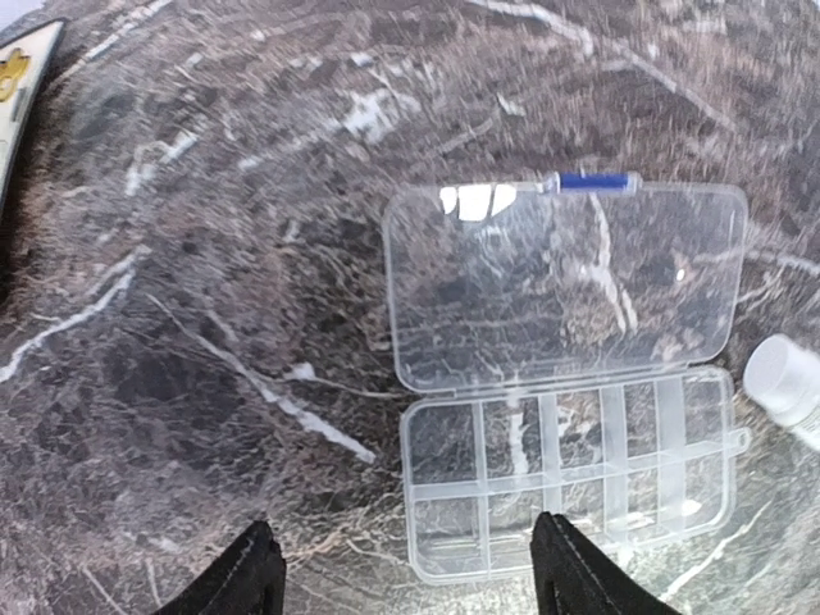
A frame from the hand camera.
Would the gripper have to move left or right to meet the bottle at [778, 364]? right
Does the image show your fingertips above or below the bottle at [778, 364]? below
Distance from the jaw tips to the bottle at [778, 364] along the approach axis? approx. 46 millimetres
